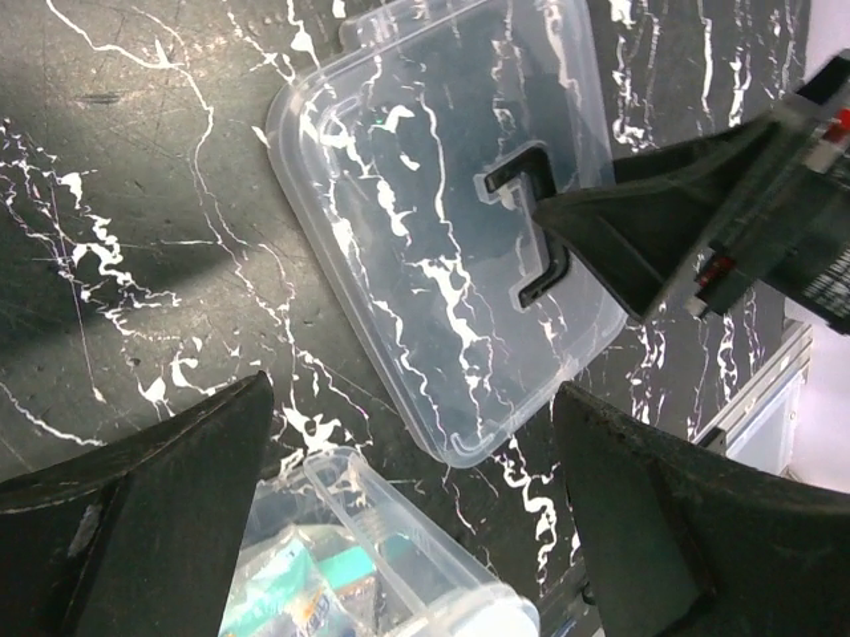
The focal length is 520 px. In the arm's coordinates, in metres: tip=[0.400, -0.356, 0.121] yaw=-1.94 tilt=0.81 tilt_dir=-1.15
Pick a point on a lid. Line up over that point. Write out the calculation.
Lid: pixel (446, 89)
Spot straight below the gripper: (277, 306)
Error right in the picture ≈ 0.089 m
Error up in the picture ≈ 0.090 m
Picture right, in the arm's axes = (cos(yaw), sin(yaw)) = (cos(-1.94), sin(-1.94)) = (-0.361, -0.933)
Picture up, in the arm's axes = (-sin(yaw), cos(yaw)) = (0.933, -0.361)
Move = error right · picture right + error up · picture up = 0.089 · (-0.361, -0.933) + 0.090 · (0.933, -0.361) = (0.052, -0.116) m
Target = tip + move = (0.400, -0.356) + (0.052, -0.116) = (0.452, -0.472) m
Distance to move = √(0.052² + (-0.116)²) = 0.127 m
Lined up already (within 0.02 m)? 0.127 ≥ 0.02, so no
